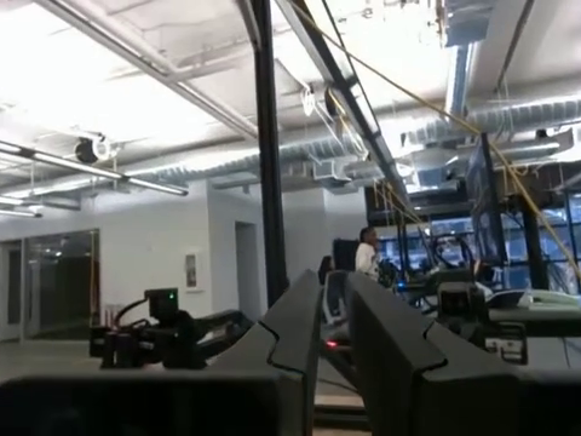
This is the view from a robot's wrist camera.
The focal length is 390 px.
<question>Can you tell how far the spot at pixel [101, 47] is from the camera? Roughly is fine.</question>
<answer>308 centimetres</answer>
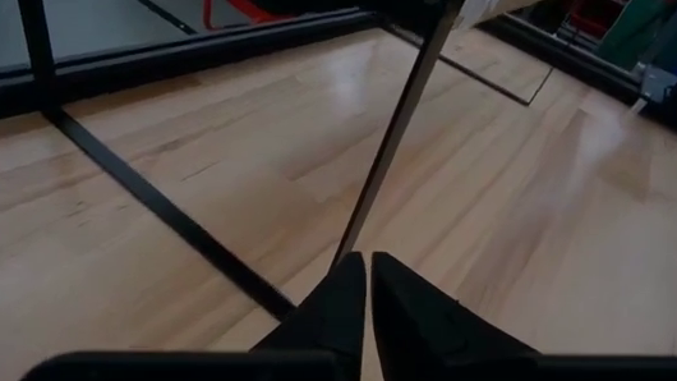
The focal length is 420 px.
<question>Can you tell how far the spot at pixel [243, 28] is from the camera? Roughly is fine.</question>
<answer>37 centimetres</answer>
